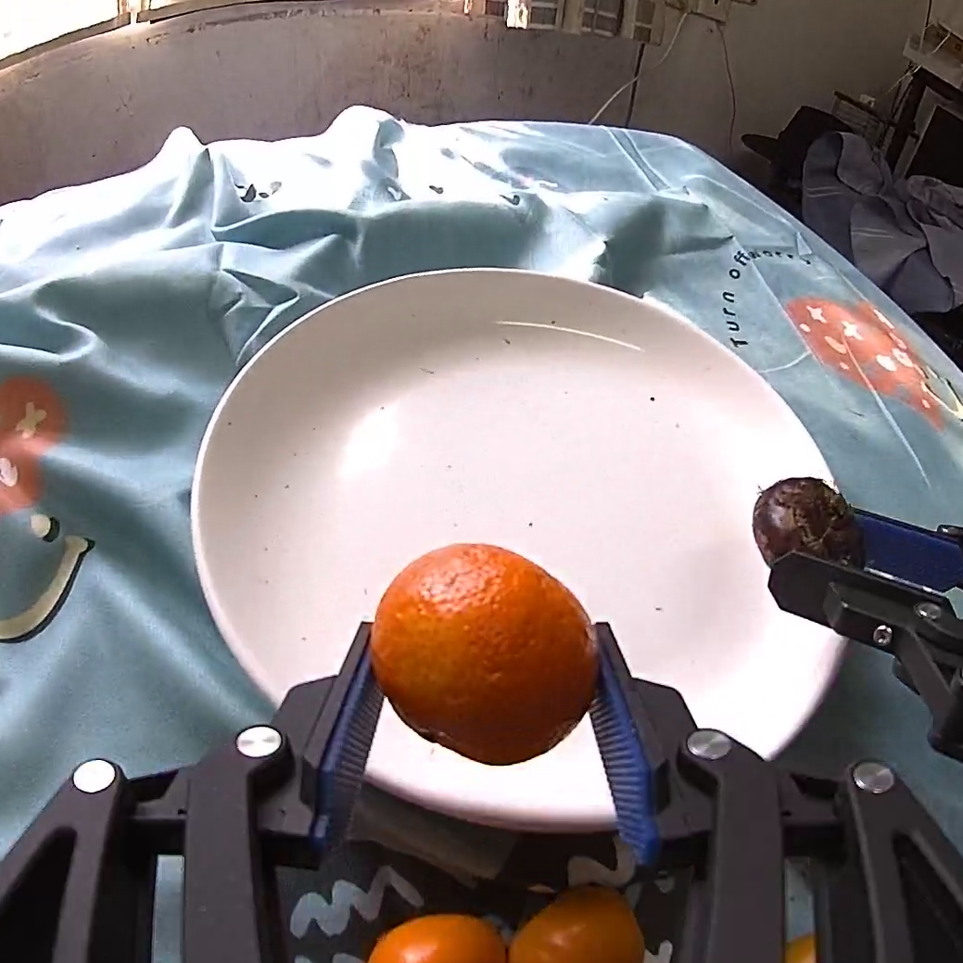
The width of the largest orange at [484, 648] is 44 mm.
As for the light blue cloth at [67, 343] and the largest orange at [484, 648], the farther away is the light blue cloth.
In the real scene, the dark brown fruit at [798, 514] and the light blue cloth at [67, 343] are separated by 315 mm, point to point.
